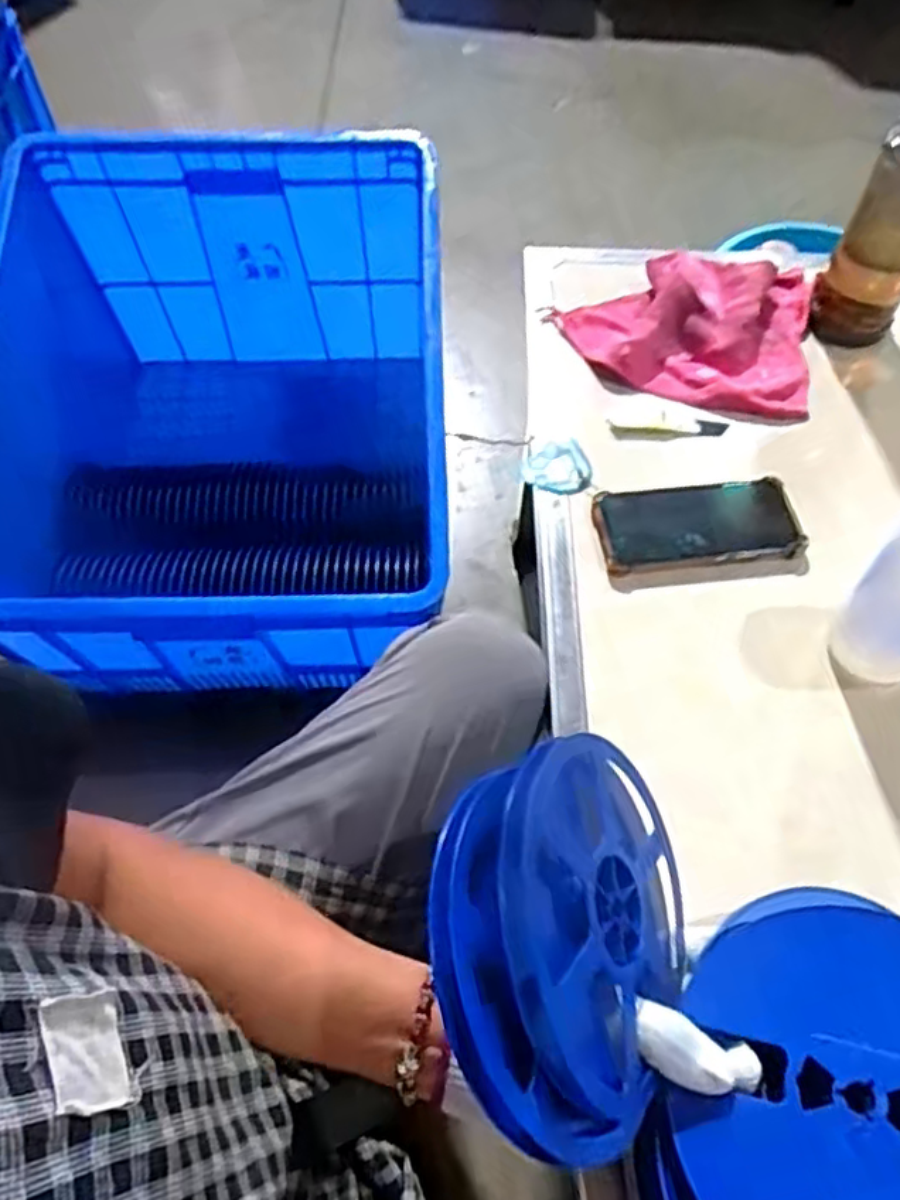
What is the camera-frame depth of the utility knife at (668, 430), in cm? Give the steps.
Opposite edges: (609, 430), (728, 428)
Actual span across the line of sight ≈ 10.7 cm
Span in the image = sqrt((728 - 609)^2 + (430 - 428)^2) = 119 px
Focal length ≈ 830 px
Distance from the camera = focal length * actual span / span in the image = 830 * 10.7 / 119 = 74.6 cm
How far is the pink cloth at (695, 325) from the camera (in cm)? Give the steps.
Opposite edges: (548, 314), (804, 340)
Actual span across the line of sight ≈ 25.0 cm
Span in the image = sqrt((804 - 548)^2 + (340 - 314)^2) = 257 px
Distance from the camera = focal length * actual span / span in the image = 830 * 25.0 / 257 = 80.7 cm
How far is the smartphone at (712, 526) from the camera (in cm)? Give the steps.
Opposite edges: (598, 537), (796, 516)
Actual span across the line of sight ≈ 16.4 cm
Span in the image = sqrt((796 - 598)^2 + (537 - 516)^2) = 199 px
Distance from the camera = focal length * actual span / span in the image = 830 * 16.4 / 199 = 68.4 cm
